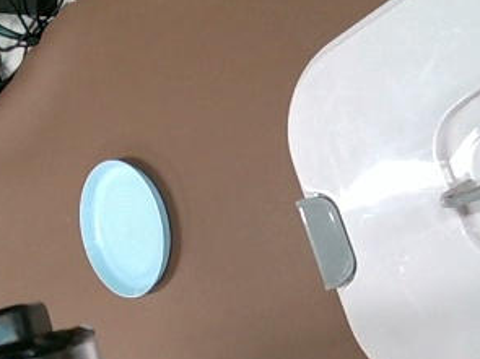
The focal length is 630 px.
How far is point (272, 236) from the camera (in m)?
0.671
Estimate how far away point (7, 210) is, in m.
1.125
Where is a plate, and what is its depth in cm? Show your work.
Position in the image: (126, 226)
Edges: (125, 163), (125, 296)
Size in the image = 296 - 163 = 133 px
Real size ≈ 18.4 cm
Distance from the camera = focal length * real size / size in the image = 630 * 18.4 / 133 = 87.2 cm
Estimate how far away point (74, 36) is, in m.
0.868
